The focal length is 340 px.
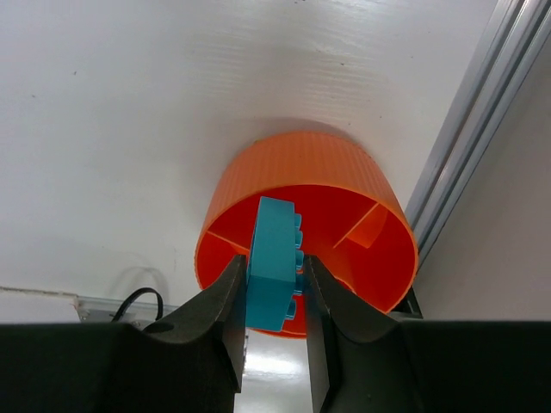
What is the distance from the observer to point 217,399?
0.067 m

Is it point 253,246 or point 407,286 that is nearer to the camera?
point 253,246

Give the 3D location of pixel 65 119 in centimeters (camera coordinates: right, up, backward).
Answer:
(-16.8, 7.1, -26.0)

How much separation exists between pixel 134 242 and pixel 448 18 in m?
0.323

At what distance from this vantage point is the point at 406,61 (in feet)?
0.762

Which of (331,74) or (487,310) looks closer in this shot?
(331,74)

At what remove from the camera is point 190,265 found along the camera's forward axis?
357 millimetres

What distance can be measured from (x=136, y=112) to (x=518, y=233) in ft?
1.019

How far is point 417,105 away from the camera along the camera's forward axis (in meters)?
0.252

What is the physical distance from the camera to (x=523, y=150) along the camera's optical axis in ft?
0.863

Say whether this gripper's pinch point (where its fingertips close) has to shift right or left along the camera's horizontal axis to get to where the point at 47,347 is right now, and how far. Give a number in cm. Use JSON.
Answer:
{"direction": "left", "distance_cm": 2.0}

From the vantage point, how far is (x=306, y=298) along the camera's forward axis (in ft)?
0.398

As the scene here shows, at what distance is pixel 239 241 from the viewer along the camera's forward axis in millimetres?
214

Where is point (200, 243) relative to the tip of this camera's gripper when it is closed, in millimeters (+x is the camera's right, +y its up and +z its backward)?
(-48, 1, -62)

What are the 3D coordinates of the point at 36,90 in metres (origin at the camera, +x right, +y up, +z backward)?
(-0.181, 0.089, -0.248)

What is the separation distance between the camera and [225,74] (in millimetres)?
239

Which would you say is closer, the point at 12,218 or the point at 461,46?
the point at 461,46

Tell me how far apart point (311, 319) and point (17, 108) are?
0.930ft

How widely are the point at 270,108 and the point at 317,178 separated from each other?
9.6 centimetres

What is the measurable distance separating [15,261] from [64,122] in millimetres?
193

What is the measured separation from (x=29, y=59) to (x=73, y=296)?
0.263m

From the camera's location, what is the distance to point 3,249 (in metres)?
0.346

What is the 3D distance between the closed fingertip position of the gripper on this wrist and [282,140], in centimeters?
10.7

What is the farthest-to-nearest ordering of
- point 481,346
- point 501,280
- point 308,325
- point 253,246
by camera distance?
point 501,280 > point 253,246 > point 308,325 > point 481,346

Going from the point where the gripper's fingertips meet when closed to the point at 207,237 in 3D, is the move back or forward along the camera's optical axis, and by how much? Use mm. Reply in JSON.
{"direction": "forward", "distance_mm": 72}

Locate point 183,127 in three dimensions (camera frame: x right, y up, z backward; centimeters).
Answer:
(-7.7, 6.5, -26.4)

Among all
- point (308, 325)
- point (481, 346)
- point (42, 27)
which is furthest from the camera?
point (42, 27)
